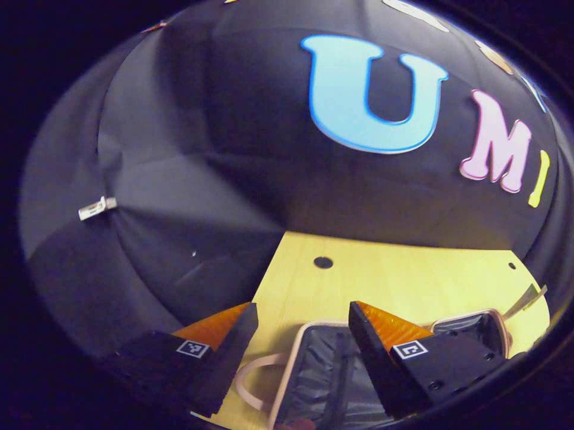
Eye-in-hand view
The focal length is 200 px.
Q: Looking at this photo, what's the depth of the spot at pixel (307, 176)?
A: The camera depth at the spot at pixel (307, 176) is 40.6 centimeters.
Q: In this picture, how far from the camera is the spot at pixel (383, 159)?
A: The range from the camera to the spot at pixel (383, 159) is 33.6 centimeters.
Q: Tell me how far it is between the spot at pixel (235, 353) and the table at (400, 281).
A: From the spot at pixel (235, 353) to the table at (400, 281) it is 43.7 centimeters.
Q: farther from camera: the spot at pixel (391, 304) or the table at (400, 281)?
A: Between the spot at pixel (391, 304) and the table at (400, 281), the greater distance from the camera belongs to the table at (400, 281).
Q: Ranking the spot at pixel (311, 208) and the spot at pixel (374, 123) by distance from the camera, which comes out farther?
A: Seen from the camera, of the spot at pixel (311, 208) and the spot at pixel (374, 123) the further one is the spot at pixel (311, 208).
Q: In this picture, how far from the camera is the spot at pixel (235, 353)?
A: The camera is separated from the spot at pixel (235, 353) by 8.1 centimeters.
